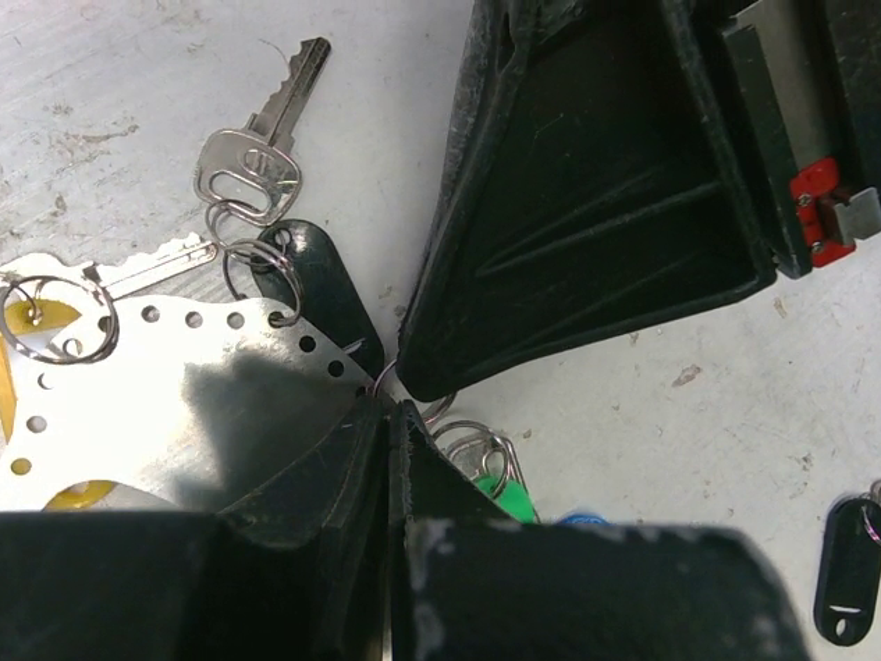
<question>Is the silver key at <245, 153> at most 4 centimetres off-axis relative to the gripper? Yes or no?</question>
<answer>No</answer>
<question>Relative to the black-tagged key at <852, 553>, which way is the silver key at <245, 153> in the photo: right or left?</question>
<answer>Left</answer>
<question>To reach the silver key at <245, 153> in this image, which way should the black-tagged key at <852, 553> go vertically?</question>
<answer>Up</answer>
